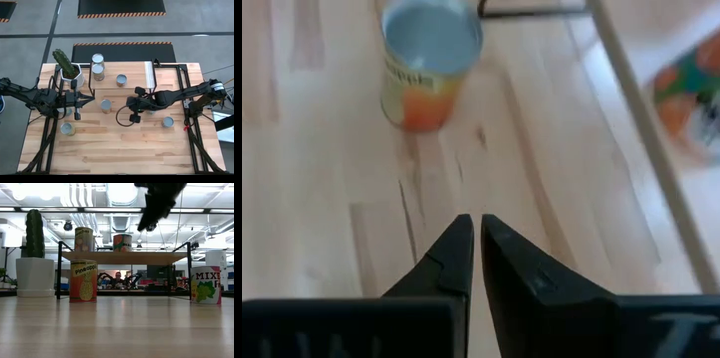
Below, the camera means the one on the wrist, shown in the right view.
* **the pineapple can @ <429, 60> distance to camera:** 20.6 cm
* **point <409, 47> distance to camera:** 20.5 cm
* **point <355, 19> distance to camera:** 30.6 cm
